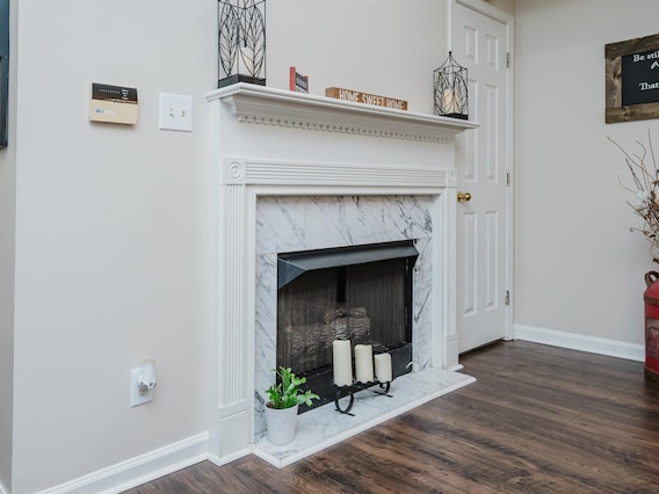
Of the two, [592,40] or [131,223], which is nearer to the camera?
[131,223]

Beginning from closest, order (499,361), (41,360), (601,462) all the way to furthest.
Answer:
(41,360) → (601,462) → (499,361)

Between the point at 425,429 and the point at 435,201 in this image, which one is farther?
the point at 435,201

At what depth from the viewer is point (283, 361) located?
229cm

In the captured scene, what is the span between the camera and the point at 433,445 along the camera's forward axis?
6.81 ft

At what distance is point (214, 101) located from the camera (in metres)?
1.92

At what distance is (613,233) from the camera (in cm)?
334

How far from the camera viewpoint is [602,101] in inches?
132

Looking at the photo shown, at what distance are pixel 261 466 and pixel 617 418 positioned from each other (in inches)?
60.5

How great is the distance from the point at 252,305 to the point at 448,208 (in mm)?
1394

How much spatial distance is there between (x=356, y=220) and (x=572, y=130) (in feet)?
5.93

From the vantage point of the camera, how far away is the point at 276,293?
86.5 inches

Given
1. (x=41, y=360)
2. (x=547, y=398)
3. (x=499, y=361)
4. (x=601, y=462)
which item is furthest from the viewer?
(x=499, y=361)

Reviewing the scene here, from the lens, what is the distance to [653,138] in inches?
126

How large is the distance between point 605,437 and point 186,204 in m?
1.83

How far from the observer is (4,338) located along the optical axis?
1625 mm

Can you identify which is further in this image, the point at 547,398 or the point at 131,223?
the point at 547,398

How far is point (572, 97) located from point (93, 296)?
10.1ft

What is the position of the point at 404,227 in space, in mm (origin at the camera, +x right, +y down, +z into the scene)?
(380, -97, 2794)

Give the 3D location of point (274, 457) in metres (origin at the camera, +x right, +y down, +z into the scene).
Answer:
(-0.20, 0.75, 1.94)

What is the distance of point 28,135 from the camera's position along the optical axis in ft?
5.04

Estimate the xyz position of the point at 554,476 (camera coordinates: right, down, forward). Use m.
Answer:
(0.75, 0.77, 1.85)

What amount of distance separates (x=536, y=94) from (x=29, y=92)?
311cm
